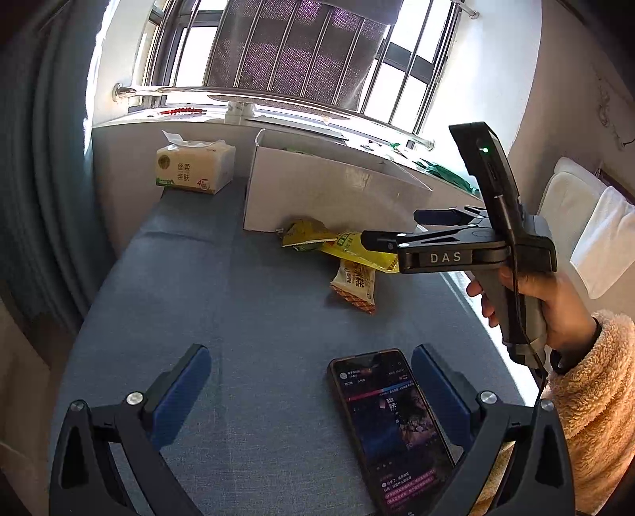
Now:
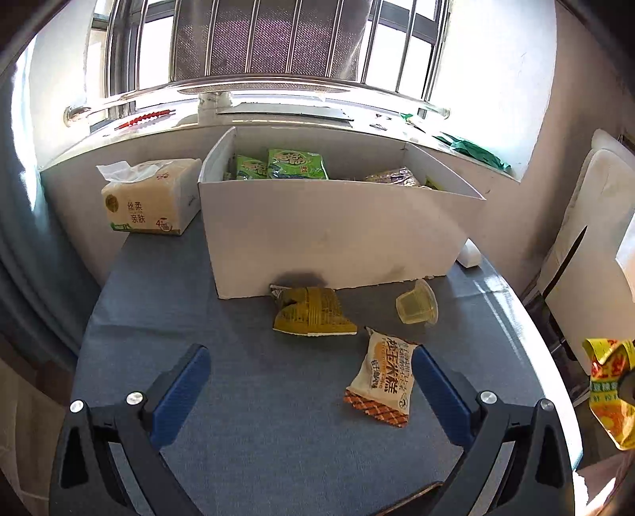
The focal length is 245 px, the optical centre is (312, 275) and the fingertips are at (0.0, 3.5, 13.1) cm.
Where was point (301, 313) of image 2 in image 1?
[301, 232]
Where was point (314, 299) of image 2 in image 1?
[309, 226]
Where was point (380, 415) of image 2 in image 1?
[355, 302]
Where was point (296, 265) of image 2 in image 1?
[300, 211]
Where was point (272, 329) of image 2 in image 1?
[278, 246]
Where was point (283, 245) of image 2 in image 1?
[295, 195]
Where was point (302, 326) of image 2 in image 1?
[301, 236]
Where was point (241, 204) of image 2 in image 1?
[278, 164]
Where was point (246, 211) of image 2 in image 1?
[280, 168]
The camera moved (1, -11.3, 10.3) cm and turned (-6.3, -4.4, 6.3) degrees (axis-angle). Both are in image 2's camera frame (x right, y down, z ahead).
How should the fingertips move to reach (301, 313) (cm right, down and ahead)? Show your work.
Same point in image 1: (301, 232)
Lens distortion: small
Without the rotation = (301, 232) rotated by (6.3, 4.4, -6.3) degrees = (313, 204)
Parallax in y = 204 − 313 = -109 px
Pixels from centre = 204 − 275 = -71 px
Depth = (focal length × move down − pixels from centre × move ahead) ÷ parallax = (245 × (-11.3) − (-71) × 10.3) ÷ (-109) = (-2768.5 − (-731.3)) ÷ (-109) = -2037.2 ÷ (-109) = 18.7 cm
Right of the camera = (x − centre x) × depth ÷ focal length = (301 − 312) × 18.7 ÷ 245 = -0.8 cm
Down from the camera = (y − centre y) × depth ÷ focal length = (313 − 275) × 18.7 ÷ 245 = 2.9 cm
From the fingertips = (right, down, depth) − fingertips = (-0.8, 2.9, 18.7) − (0.0, 3.5, 13.1) = (-0.8, -0.6, 5.6) cm
Between the fingers? no
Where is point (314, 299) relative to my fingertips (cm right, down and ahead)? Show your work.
Same point in image 1: (309, 226)
Lens distortion: small
Without the rotation = (309, 226) rotated by (6.3, 4.4, -6.3) degrees = (321, 197)
Parallax in y = 197 − 299 = -102 px
Pixels from centre = 197 − 275 = -78 px
Depth = (focal length × move down − pixels from centre × move ahead) ÷ parallax = (245 × (-11.3) − (-78) × 10.3) ÷ (-102) = (-2768.5 − (-803.4)) ÷ (-102) = -1965.1 ÷ (-102) = 19.3 cm
Right of the camera = (x − centre x) × depth ÷ focal length = (314 − 312) × 19.3 ÷ 245 = 0.2 cm
Down from the camera = (y − centre y) × depth ÷ focal length = (299 − 275) × 19.3 ÷ 245 = 1.9 cm
From the fingertips = (right, down, depth) − fingertips = (0.2, 1.9, 19.3) − (0.0, 3.5, 13.1) = (0.2, -1.6, 6.2) cm
Between the fingers? no
